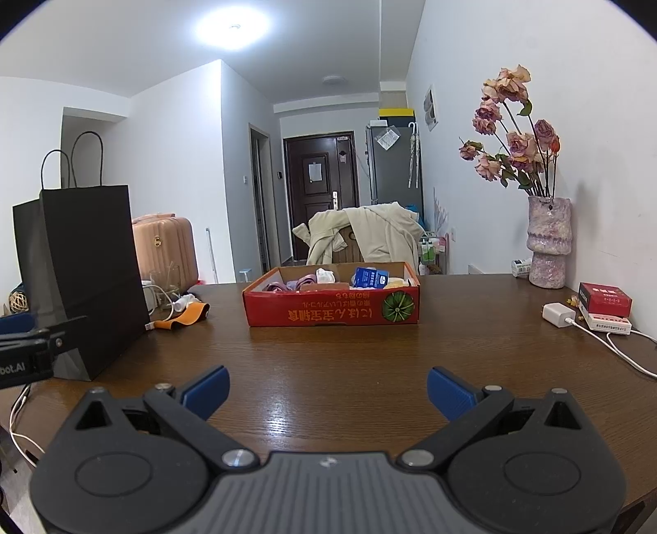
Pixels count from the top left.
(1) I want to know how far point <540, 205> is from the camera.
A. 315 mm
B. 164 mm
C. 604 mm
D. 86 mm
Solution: C
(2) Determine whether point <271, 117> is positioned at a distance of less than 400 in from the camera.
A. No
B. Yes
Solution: B
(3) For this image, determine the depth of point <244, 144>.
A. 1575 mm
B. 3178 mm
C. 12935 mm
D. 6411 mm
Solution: B
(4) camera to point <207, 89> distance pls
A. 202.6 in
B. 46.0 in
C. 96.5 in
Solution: C
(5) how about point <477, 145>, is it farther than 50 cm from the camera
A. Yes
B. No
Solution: A
